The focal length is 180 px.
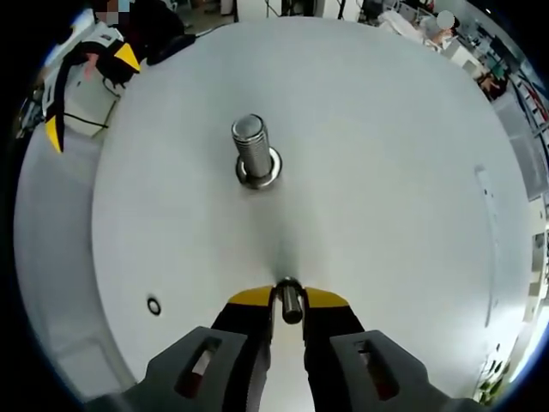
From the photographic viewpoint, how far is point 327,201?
0.147 metres

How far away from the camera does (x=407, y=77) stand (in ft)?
0.629

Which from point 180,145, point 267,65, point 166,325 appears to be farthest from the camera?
point 267,65

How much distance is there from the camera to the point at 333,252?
0.138 meters

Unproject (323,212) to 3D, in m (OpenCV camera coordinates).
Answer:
(0.035, 0.002, 0.145)

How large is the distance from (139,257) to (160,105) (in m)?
0.193

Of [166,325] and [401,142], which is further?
[401,142]

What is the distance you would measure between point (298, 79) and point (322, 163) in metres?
0.120

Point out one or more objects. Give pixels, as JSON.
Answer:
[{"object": "small bolt", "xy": [292, 304]}]

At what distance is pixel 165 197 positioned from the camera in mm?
149

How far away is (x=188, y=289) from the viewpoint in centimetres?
13.2

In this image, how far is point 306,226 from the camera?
143 mm

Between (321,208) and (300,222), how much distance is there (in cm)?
2.1

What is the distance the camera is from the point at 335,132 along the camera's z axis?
0.528ft

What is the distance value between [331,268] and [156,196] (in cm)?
17.4

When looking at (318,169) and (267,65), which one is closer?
(318,169)

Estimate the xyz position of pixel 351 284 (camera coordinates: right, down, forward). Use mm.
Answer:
(58, 61, 133)

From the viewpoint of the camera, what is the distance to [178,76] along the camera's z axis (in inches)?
7.39
